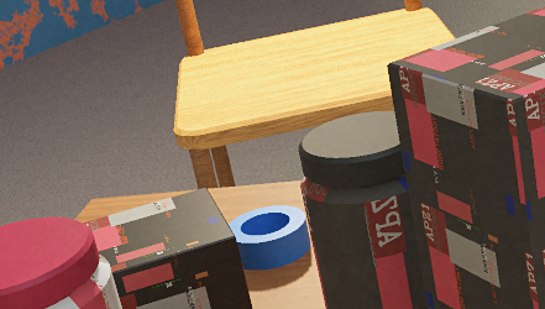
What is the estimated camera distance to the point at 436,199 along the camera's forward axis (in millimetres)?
354

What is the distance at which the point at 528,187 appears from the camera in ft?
1.01

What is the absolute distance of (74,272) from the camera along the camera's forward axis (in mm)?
475

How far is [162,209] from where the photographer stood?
2.083 ft

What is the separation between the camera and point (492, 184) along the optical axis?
0.32m

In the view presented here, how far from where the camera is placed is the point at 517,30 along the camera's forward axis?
0.36m

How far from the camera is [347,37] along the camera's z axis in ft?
5.88

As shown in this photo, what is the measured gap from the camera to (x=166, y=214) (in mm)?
627
